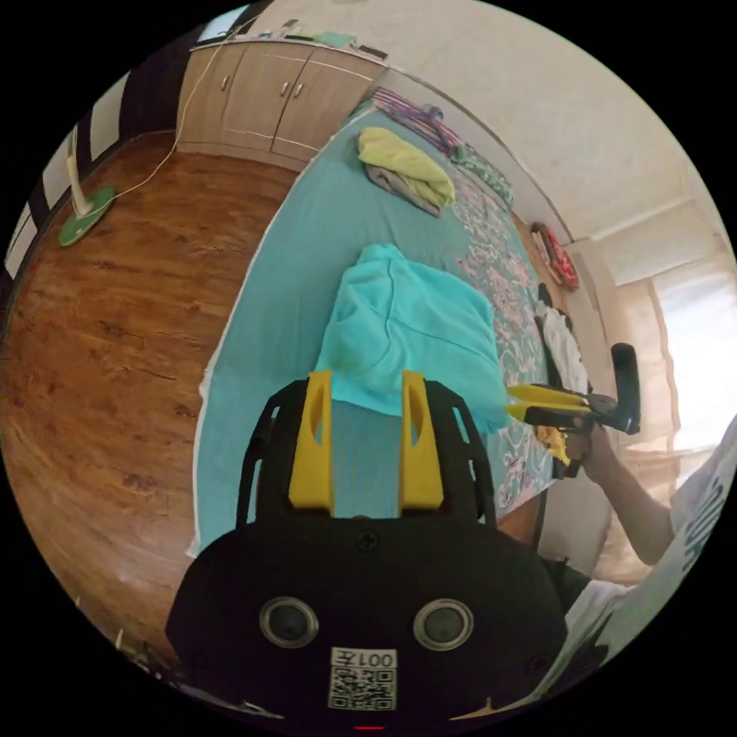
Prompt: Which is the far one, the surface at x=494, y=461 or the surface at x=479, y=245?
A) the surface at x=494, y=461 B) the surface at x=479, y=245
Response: B) the surface at x=479, y=245

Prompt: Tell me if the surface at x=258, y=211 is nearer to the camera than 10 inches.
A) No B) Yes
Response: A) No

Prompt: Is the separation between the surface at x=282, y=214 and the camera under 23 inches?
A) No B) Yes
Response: B) Yes

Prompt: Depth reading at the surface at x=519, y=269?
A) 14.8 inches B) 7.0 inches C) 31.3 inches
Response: C) 31.3 inches

